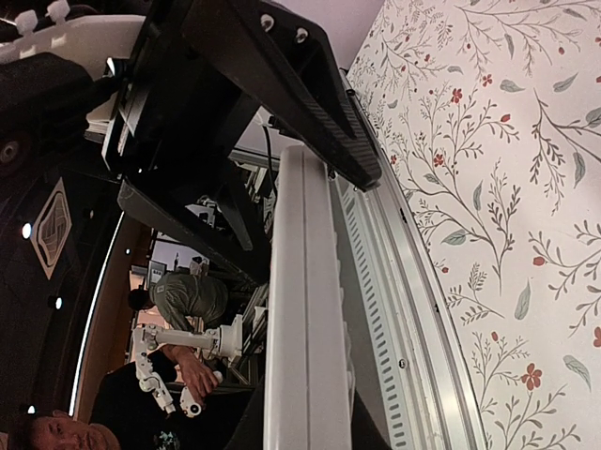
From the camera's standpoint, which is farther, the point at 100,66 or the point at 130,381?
the point at 130,381

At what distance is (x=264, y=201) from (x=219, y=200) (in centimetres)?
95.0

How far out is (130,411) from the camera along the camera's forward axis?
2.332 ft

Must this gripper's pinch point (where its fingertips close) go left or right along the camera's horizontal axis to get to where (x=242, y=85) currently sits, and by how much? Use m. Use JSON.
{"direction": "left", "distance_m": 0.019}

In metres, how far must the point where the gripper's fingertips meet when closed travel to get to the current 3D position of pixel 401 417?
0.27

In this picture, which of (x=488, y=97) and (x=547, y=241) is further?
(x=488, y=97)

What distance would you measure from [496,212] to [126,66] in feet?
0.92

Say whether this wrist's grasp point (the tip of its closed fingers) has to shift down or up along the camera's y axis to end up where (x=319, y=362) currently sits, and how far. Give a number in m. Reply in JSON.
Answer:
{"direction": "up", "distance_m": 0.026}

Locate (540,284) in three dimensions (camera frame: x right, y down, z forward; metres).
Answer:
(0.175, 0.045, 0.188)

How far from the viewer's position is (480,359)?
0.22 meters

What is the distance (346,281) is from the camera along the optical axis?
0.47m

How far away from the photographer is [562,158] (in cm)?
18.3

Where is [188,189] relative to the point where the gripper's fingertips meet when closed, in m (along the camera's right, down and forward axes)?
(-0.056, -0.069, 0.053)

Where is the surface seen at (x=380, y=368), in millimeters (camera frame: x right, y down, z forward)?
(93, 172, 346)

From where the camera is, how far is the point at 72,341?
341.3 cm

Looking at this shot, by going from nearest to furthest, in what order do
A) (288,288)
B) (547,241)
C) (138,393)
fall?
(288,288) < (547,241) < (138,393)

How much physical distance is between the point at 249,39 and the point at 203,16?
0.02m

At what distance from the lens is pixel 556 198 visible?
18.5 centimetres

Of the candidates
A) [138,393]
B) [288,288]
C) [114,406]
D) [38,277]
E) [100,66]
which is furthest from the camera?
[38,277]

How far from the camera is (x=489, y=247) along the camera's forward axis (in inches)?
9.54

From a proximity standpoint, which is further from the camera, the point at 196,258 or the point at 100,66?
the point at 196,258

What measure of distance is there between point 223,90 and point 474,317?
0.26m

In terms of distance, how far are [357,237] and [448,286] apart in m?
0.20

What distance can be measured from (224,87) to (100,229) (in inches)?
207.56

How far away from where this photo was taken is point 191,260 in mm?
3754

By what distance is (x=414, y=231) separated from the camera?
0.35 m

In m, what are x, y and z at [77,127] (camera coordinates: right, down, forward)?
(-0.074, -0.032, 0.084)
